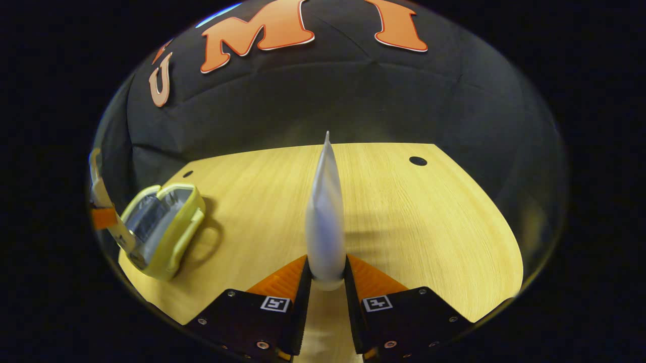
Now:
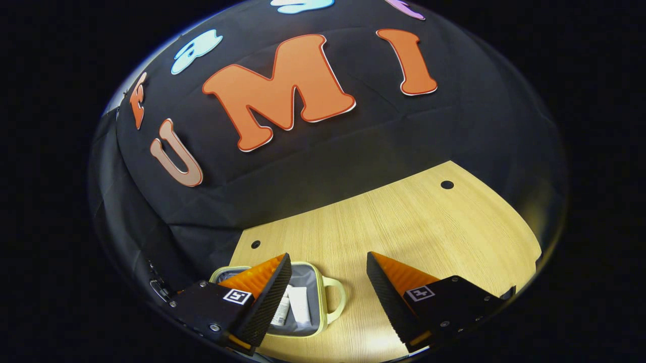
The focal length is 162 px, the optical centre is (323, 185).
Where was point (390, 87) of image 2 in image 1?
[362, 33]
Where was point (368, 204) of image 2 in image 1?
[306, 155]
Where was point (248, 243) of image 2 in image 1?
[183, 172]
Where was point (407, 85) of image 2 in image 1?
[384, 35]
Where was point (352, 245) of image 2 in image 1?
[261, 188]
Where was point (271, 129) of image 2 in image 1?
[229, 55]
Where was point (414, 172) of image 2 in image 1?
[380, 137]
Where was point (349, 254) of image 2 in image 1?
[250, 197]
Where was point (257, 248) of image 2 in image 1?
[186, 177]
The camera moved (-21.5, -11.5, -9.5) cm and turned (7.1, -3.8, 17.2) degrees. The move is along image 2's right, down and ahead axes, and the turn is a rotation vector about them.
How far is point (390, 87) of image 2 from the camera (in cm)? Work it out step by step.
Same point in image 1: (362, 33)
Lens distortion: too large to triangulate
Estimated depth ≈ 36.6 cm
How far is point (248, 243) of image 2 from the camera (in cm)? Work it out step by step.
Same point in image 1: (183, 172)
Lens distortion: too large to triangulate
Estimated depth ≈ 66.4 cm
